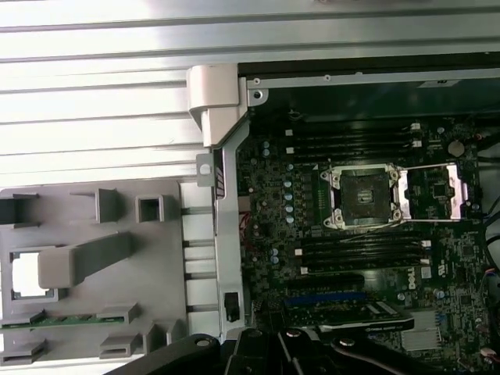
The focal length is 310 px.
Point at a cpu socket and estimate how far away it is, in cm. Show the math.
Position in the image: (363, 194)
Edges: (330, 198), (398, 194)
Span in pixels = √((398 − 330)² + (198 − 194)²) = 68 px
Physical span ≈ 8.0 cm
Depth = focal length × physical span ÷ span in pixels = 310 × 8.0 ÷ 68 = 36.5 cm
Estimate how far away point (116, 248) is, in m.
0.334
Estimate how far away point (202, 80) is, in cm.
21.4
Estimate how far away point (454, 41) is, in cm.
39.2
